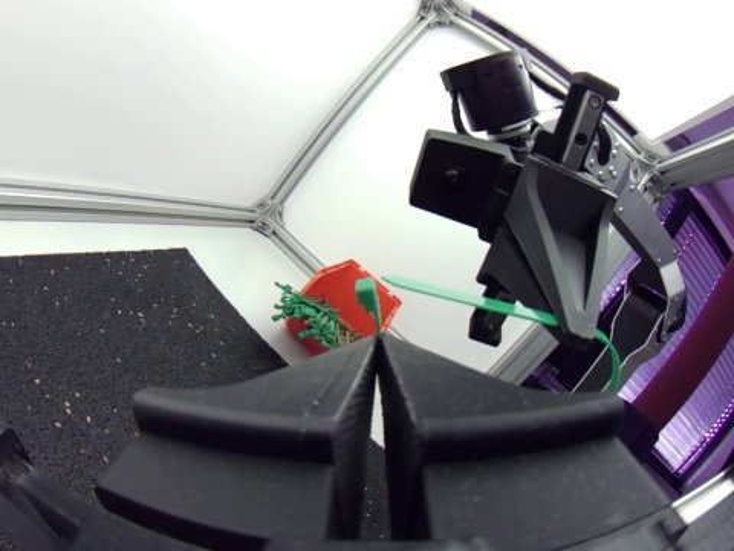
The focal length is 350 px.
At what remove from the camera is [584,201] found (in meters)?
0.132

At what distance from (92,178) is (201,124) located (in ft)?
0.707

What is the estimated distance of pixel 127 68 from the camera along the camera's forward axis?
1.029ft

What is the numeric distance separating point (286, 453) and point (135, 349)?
0.360 meters

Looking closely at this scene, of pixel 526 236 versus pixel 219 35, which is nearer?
pixel 526 236

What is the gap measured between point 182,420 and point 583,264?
0.138 m

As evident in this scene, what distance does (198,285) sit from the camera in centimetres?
47.9

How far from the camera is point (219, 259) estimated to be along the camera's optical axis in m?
0.610

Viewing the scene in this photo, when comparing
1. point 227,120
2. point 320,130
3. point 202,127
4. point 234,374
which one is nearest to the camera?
point 234,374

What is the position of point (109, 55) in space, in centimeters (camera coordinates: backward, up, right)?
(-27.6, 26.3, -32.7)

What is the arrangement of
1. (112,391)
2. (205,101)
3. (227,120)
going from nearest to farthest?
(112,391)
(205,101)
(227,120)

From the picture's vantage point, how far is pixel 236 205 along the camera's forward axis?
77.8 centimetres

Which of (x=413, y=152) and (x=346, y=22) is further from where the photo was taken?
(x=413, y=152)

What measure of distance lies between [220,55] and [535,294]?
553mm

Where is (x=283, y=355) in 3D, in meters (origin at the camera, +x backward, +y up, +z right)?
(-0.516, -0.125, -0.128)

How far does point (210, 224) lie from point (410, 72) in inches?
24.04

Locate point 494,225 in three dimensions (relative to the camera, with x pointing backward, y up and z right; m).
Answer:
(-0.176, 0.026, 0.069)

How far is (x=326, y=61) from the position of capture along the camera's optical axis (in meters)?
0.642

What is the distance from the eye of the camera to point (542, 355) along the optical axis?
72.8cm

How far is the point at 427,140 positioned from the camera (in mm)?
176

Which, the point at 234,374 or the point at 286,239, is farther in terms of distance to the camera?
the point at 286,239

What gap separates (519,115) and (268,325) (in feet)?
1.590

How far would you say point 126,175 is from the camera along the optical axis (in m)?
0.451
